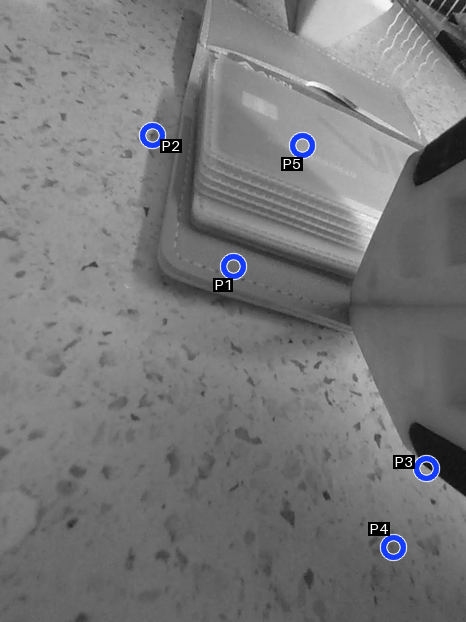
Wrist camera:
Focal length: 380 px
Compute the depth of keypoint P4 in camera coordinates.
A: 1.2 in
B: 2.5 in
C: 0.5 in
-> B
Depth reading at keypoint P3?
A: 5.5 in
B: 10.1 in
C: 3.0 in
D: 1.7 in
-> C
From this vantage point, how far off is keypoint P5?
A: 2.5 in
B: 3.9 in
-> B
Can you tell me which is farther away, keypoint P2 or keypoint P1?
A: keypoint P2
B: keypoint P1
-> A
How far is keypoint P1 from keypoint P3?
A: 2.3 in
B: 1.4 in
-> A
